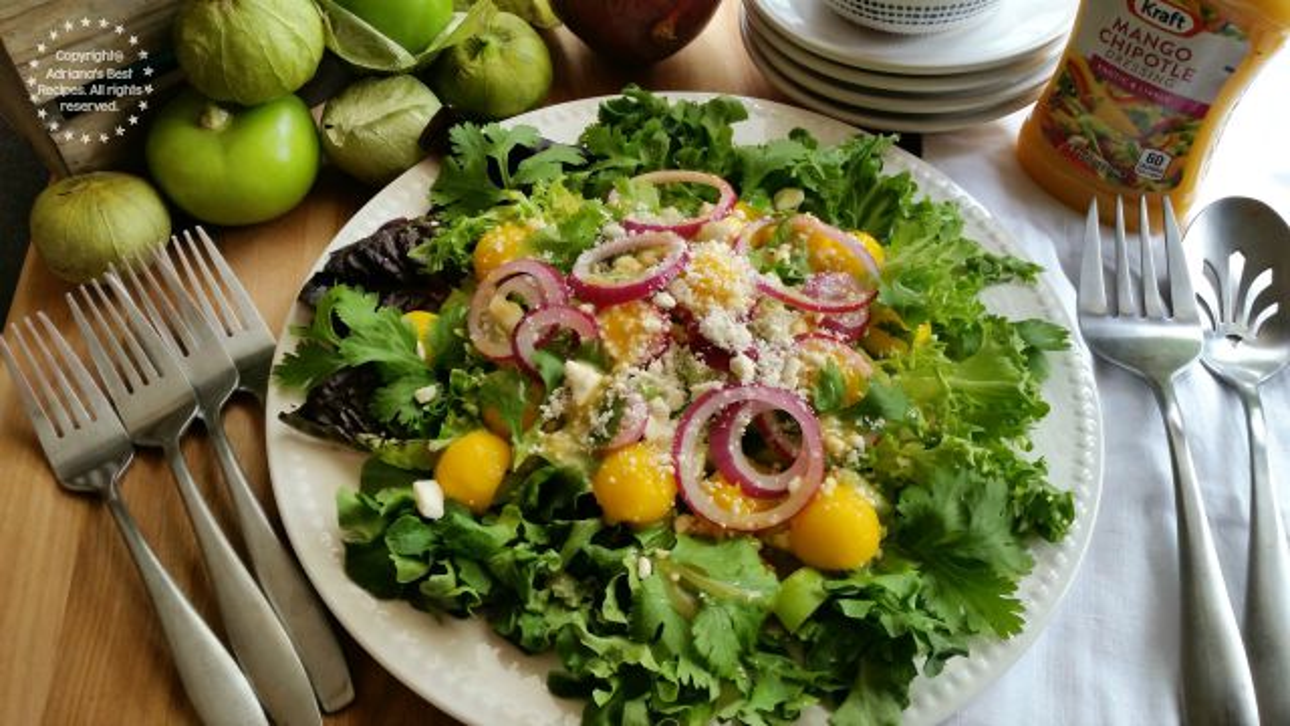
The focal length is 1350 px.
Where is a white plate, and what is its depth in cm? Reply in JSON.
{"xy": [885, 95], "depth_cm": 59.4}
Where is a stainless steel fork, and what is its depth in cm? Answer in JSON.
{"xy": [238, 487], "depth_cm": 46.0}
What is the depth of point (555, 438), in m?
0.46
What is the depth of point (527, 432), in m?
0.46
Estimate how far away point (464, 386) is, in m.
0.47
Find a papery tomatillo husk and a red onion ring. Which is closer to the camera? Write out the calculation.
Papery tomatillo husk: pixel (97, 222), depth ≈ 52.0 cm
Red onion ring: pixel (696, 458), depth ≈ 45.2 cm
Comparison: 45.2 < 52.0
Closer: red onion ring
